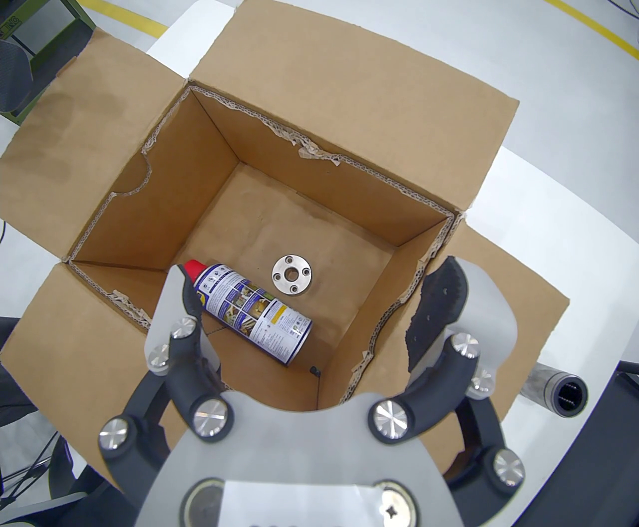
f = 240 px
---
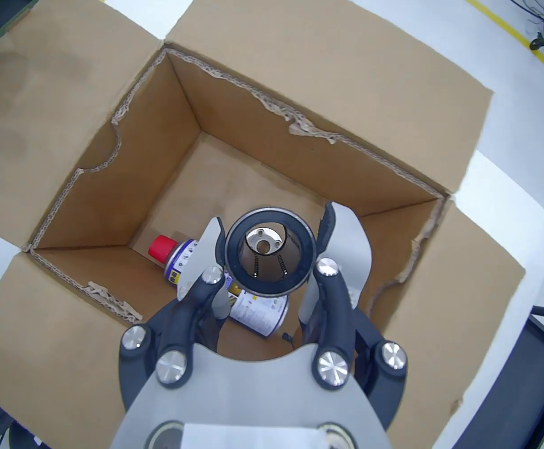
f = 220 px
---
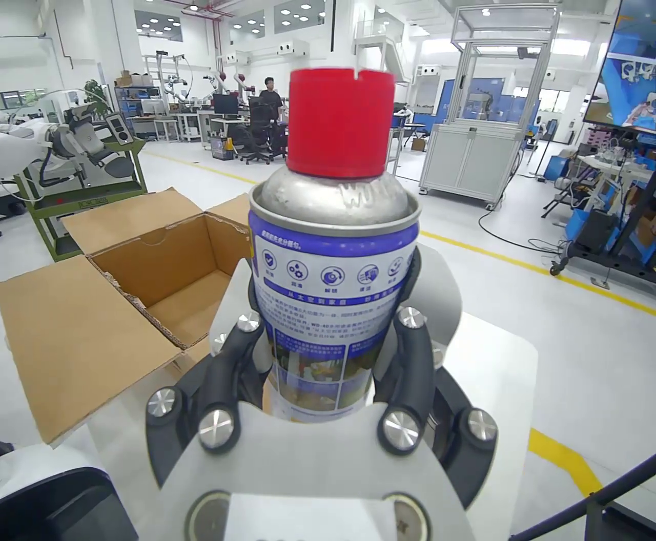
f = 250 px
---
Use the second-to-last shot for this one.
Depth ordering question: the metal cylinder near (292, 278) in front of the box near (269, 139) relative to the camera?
yes
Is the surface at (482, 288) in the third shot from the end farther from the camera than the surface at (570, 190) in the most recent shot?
no
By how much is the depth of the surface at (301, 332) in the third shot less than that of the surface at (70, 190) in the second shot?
8.8 cm
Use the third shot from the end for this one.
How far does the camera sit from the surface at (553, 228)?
33.9 cm
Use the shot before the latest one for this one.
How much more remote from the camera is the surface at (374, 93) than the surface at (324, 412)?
13.9 cm
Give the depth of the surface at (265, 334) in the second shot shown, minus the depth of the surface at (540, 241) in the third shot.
-197.8 cm
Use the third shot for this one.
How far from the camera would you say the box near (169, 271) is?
51.0 cm
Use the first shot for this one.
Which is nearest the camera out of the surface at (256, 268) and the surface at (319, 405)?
the surface at (319, 405)
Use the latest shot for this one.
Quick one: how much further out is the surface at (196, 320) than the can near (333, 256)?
40.2 cm
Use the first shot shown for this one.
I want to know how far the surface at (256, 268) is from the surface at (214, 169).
15.9 cm
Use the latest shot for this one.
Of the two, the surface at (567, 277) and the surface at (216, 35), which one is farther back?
the surface at (216, 35)
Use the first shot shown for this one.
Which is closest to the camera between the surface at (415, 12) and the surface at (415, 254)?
the surface at (415, 254)
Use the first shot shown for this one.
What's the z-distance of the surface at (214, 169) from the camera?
34.8 cm
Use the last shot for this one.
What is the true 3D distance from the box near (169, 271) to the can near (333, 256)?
54.8 cm
